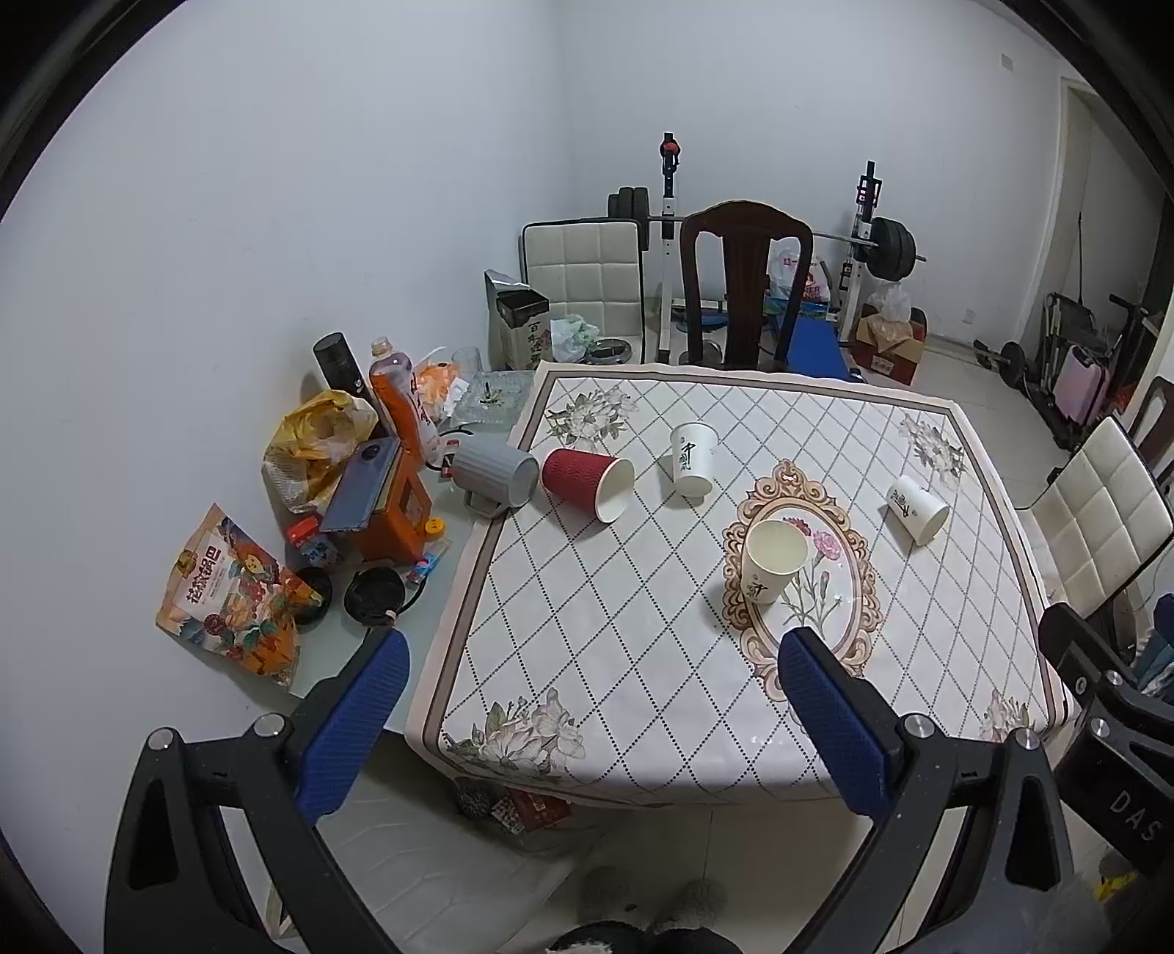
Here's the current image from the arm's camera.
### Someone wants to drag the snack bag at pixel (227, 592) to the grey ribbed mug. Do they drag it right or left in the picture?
Right

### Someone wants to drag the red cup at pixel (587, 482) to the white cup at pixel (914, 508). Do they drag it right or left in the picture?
Right

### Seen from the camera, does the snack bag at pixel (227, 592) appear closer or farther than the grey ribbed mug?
Closer

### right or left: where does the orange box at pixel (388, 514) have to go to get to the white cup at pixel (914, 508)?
Right

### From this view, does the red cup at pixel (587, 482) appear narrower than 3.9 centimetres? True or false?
False

